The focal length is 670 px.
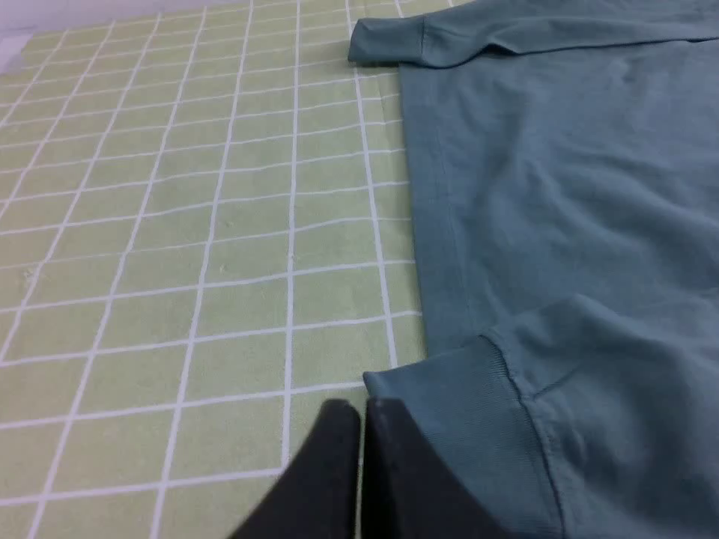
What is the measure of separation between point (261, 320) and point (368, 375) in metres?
0.067

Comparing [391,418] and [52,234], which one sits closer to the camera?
[391,418]

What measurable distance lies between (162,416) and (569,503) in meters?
0.170

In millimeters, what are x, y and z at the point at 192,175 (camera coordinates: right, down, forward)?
(-112, -63, 450)

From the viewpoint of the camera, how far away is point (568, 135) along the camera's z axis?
16.97 inches

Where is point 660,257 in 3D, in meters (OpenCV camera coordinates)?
(0.148, -0.006, 0.337)

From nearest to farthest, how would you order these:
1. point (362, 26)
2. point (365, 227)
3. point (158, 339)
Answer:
point (158, 339)
point (365, 227)
point (362, 26)

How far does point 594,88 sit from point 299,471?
446 mm

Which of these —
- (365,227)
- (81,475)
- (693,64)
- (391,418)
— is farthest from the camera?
(693,64)

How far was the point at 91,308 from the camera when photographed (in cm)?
35.5

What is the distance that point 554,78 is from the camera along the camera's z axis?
0.491 m

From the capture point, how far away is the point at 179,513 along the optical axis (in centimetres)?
25.6

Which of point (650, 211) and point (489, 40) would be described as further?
point (489, 40)

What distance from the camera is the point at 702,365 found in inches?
11.13

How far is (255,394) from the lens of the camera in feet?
0.974

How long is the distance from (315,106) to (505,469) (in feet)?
1.089

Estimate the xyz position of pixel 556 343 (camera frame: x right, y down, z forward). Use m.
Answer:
(0.087, 0.033, 0.301)

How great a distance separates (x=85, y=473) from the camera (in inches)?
10.82

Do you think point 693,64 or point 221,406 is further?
point 693,64

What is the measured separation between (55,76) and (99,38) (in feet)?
0.295

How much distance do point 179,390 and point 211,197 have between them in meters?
0.159

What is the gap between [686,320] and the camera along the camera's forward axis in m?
0.303

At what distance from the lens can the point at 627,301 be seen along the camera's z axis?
0.317 m
